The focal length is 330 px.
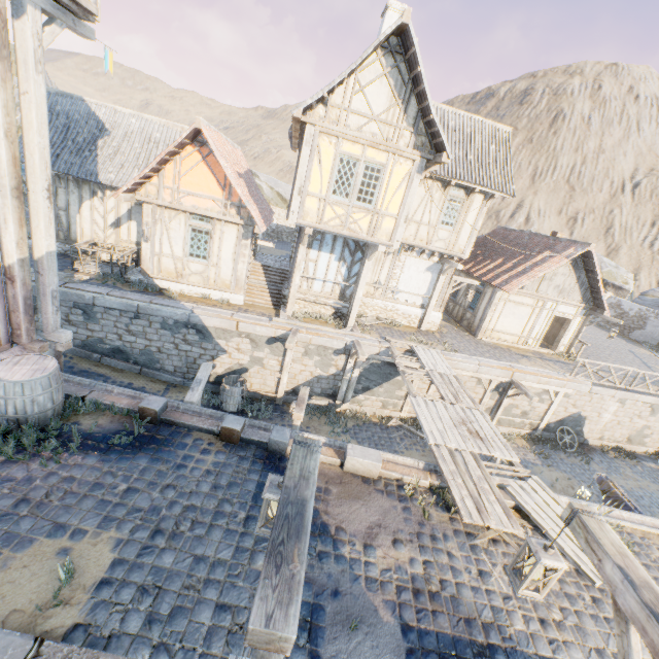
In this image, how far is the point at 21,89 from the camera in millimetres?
5449

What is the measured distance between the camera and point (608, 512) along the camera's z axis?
7.37 meters

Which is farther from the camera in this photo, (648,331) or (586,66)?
(586,66)

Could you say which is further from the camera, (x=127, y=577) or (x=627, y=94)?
(x=627, y=94)

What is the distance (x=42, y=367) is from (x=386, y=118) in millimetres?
11056

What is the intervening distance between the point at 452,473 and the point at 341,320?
9059 millimetres

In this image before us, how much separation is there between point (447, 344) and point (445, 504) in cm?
916

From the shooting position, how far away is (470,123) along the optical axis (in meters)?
15.1

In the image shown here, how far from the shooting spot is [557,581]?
5738 millimetres

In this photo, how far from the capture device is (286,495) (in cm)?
245

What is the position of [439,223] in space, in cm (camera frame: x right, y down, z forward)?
(499, -480, 1499)

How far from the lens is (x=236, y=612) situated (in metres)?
4.23

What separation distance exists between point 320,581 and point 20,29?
961cm

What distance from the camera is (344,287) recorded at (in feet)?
48.3

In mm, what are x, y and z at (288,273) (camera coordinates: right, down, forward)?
(-1965, -2712, 15922)

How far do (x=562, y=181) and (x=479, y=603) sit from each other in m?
74.4

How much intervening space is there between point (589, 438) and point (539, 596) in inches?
708

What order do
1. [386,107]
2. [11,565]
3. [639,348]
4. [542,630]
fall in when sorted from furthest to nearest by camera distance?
[639,348], [386,107], [542,630], [11,565]

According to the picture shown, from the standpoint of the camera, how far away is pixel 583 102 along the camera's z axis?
6912 cm

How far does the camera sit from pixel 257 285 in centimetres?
1516

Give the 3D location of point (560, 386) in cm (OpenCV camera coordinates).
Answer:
(1075, 266, 1533)

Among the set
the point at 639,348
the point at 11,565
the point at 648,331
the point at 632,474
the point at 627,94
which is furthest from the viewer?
the point at 627,94

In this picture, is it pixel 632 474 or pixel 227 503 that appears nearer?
pixel 227 503
